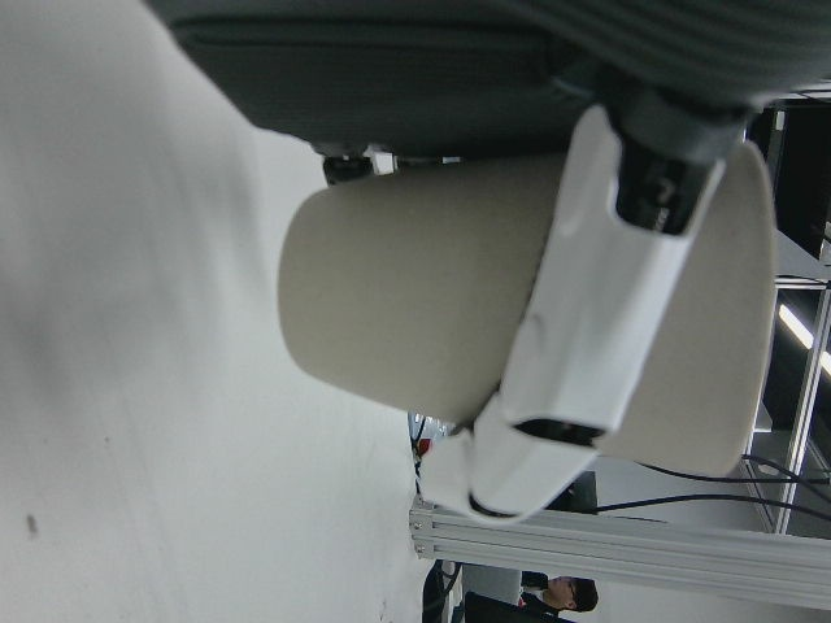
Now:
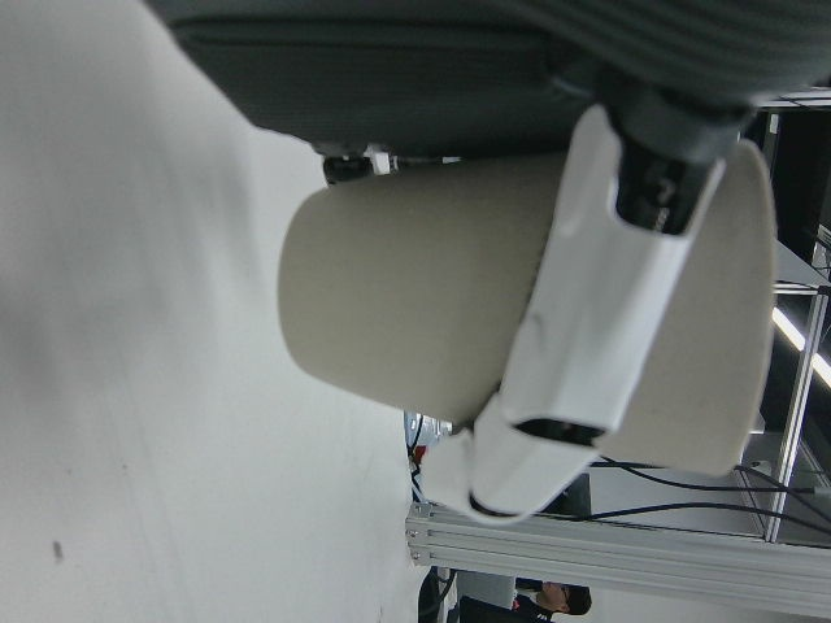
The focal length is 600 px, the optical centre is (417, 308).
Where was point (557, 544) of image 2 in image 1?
[563, 536]
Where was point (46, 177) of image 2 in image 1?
[19, 130]
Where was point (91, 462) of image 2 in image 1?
[71, 434]
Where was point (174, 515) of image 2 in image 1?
[162, 495]
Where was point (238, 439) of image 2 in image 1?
[231, 419]
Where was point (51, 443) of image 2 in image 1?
[26, 411]
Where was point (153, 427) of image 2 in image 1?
[139, 402]
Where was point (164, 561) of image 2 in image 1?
[151, 542]
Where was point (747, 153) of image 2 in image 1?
on the gripper
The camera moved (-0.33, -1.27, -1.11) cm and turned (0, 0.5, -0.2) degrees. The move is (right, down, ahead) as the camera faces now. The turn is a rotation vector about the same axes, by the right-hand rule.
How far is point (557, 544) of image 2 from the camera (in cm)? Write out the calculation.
In image 1: (563, 536)
Lens distortion: small
Without the rotation = (563, 536) rotated by (0, -0.5, 0.2) degrees = (557, 536)
Disparity in y = 536 - 544 = -8 px, too small to triangulate
Depth ~ 63.9 cm
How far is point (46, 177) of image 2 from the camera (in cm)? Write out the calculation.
In image 1: (19, 130)
Lens distortion: small
Without the rotation = (19, 130) rotated by (0, -0.5, 0.2) degrees = (12, 128)
Disparity in y = 128 - 177 = -49 px
Pixels from centre = 128 - 308 = -180 px
Depth = (focal length * move down - pixels from centre * move ahead) / disparity = (600 * (-1.27) - (-180) * (-1.11)) / (-49) = (-762 - 199.8) / (-49) = -961.8 / (-49) = 19.6 cm
